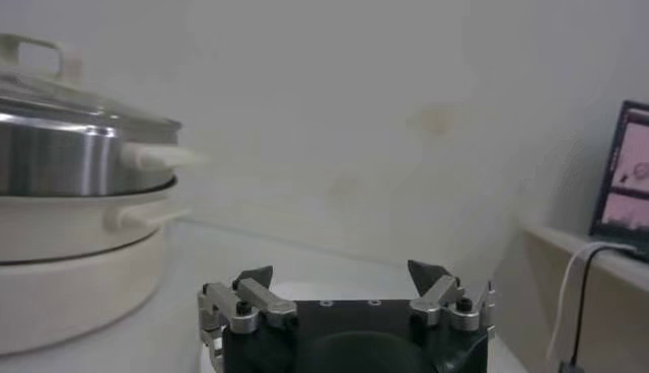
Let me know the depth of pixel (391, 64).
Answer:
about 68.7 cm
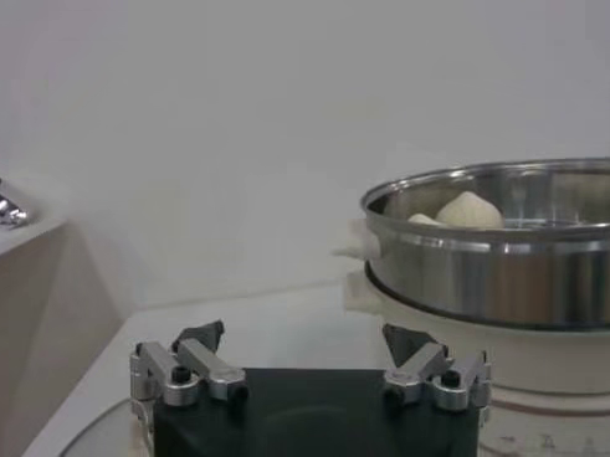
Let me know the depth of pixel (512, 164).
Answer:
about 50.4 cm
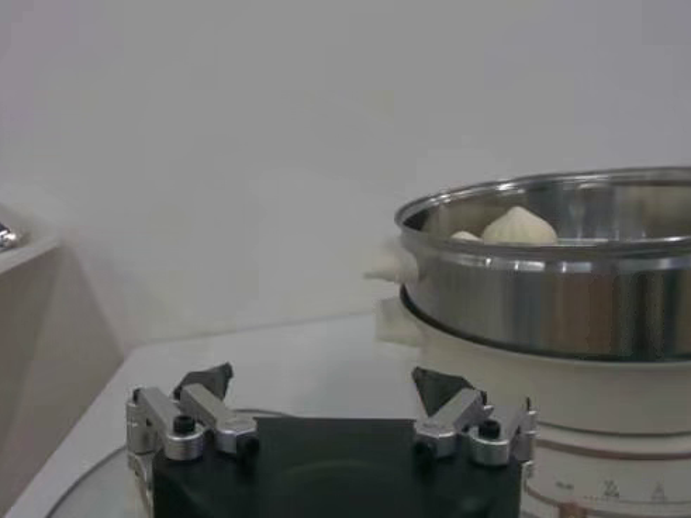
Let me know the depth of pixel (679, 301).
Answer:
about 27.5 cm
